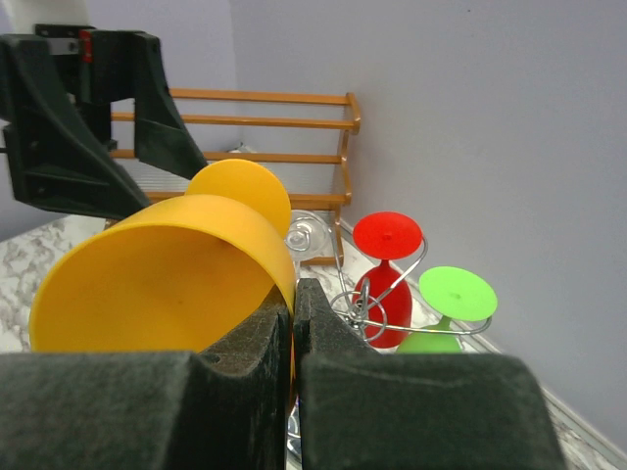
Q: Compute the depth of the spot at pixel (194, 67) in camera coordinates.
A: 35.5 inches, roughly.
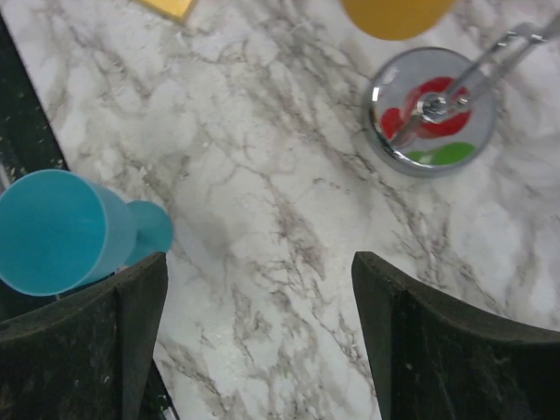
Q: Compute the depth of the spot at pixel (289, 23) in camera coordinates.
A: 16.7 inches, roughly.
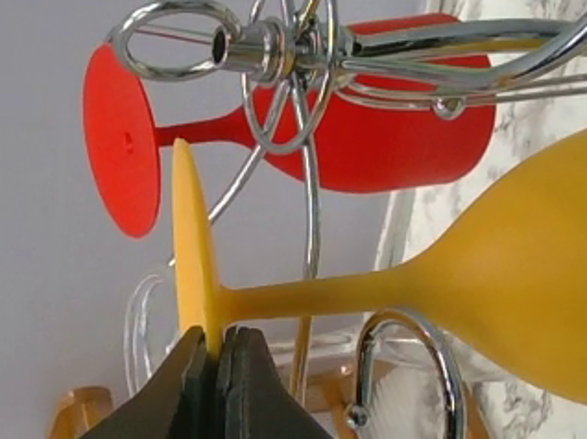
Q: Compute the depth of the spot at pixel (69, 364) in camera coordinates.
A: 23.2 inches, roughly.
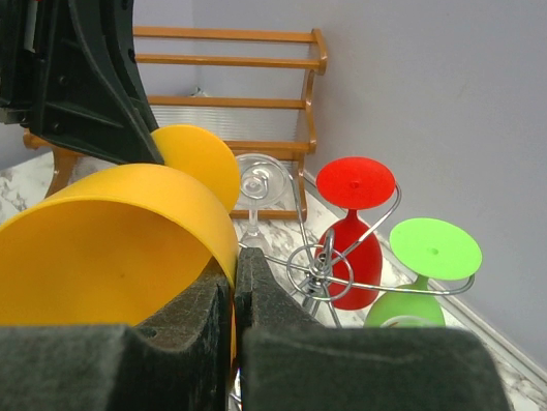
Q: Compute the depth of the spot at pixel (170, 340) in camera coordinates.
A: 2.7 inches, roughly.
